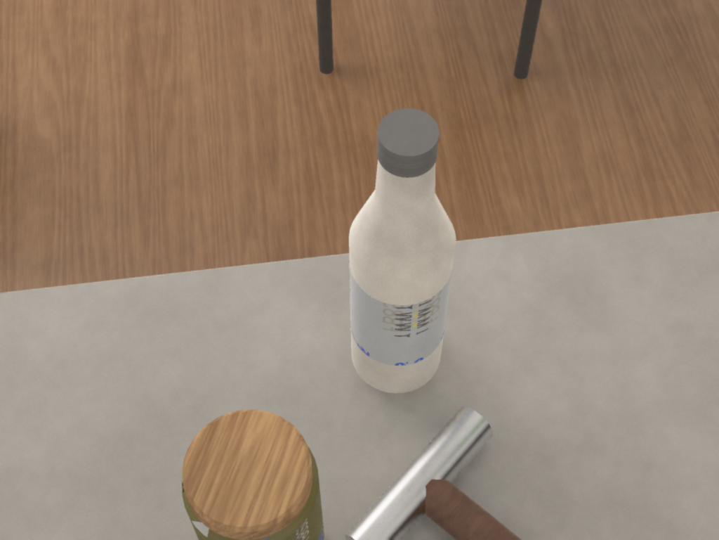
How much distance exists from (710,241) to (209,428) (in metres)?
0.412

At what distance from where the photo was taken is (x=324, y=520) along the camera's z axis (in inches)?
25.49

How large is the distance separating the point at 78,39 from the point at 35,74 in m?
0.117

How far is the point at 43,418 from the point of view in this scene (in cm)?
68.4

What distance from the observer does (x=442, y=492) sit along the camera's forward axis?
630 millimetres

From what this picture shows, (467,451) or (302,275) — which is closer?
(467,451)

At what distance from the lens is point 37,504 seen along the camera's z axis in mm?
653

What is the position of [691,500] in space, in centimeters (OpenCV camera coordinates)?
(20.6, 14.2, 65.4)

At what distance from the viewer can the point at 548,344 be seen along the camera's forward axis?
28.01 inches

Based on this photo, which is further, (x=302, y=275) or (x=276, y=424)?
(x=302, y=275)

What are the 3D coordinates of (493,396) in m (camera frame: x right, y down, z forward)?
(0.088, 0.083, 0.691)

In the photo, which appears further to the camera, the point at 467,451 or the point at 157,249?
the point at 157,249

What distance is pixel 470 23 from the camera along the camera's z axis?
2.132 m

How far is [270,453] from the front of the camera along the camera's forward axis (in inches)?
20.32

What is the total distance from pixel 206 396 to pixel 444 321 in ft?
0.545

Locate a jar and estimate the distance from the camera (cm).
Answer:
[252,480], 50.9 cm

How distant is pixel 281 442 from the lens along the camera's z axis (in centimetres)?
51.9

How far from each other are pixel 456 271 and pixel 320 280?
0.095 m
